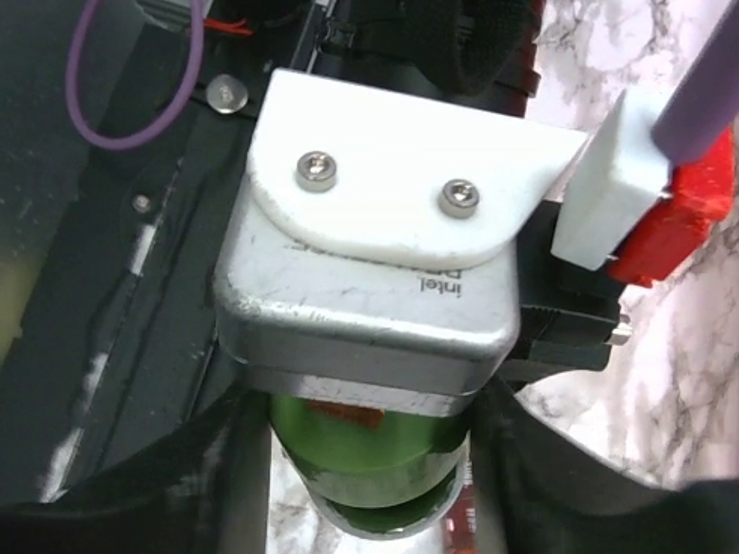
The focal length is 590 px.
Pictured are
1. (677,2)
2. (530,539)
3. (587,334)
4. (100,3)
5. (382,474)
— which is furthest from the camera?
(677,2)

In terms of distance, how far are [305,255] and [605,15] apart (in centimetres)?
50.7

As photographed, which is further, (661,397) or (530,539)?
(661,397)

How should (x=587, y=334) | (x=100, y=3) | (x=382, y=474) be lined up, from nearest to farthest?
(x=587, y=334)
(x=382, y=474)
(x=100, y=3)

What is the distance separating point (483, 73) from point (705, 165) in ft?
0.286

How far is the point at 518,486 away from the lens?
0.246 ft

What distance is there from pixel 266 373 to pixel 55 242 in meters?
0.390

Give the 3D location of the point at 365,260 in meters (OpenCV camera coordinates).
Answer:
(0.000, -0.002, 0.078)

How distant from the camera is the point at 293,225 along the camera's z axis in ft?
0.252

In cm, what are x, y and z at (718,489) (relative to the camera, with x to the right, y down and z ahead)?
(2.1, 1.3, 3.3)

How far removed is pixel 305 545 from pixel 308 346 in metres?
0.354

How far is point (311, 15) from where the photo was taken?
1.523 ft

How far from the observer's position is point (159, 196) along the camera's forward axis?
1.412 feet

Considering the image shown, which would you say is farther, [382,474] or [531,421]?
[382,474]

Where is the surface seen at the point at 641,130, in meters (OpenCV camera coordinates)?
(0.033, -0.018, 0.071)

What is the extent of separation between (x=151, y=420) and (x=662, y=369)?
36.7cm

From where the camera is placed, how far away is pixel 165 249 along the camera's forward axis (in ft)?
1.391

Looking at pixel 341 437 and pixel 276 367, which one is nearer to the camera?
pixel 276 367

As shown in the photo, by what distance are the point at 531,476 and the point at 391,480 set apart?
0.054 metres

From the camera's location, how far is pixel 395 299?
0.076 meters

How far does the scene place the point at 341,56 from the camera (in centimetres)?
16.6

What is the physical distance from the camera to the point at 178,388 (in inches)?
16.01

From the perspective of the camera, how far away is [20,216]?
42.2 cm
